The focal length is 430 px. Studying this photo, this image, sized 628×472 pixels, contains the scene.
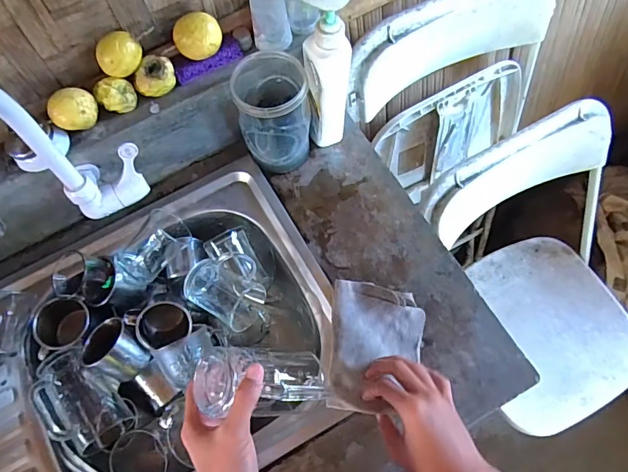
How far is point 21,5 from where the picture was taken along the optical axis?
1.568 feet

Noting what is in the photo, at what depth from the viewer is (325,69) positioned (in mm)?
546

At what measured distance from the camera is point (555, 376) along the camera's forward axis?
3.175 ft

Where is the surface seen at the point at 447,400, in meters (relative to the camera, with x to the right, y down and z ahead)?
(0.149, 0.184, 0.483)

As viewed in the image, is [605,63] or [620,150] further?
[620,150]

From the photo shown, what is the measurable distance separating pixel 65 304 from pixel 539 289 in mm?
1012

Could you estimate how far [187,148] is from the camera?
0.648 meters

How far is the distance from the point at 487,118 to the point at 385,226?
19.24 inches

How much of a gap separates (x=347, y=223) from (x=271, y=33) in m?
0.276

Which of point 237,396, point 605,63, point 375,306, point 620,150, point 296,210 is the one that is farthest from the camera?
point 620,150

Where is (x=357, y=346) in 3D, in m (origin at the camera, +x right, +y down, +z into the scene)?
(0.054, 0.138, 0.538)

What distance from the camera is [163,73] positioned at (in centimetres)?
55.2

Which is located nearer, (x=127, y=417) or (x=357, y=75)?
(x=127, y=417)

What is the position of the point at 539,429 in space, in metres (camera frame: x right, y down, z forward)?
(0.472, 0.405, 0.907)

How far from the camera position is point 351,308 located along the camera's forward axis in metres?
0.556

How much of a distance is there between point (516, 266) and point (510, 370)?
0.600 m

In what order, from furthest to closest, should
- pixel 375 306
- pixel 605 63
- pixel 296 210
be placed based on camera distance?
pixel 605 63
pixel 296 210
pixel 375 306

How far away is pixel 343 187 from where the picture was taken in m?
0.663

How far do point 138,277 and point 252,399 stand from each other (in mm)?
322

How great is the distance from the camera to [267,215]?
63.8 cm

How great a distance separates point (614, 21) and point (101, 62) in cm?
111.3

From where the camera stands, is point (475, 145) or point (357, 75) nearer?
point (357, 75)

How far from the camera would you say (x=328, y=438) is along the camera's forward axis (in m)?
0.519
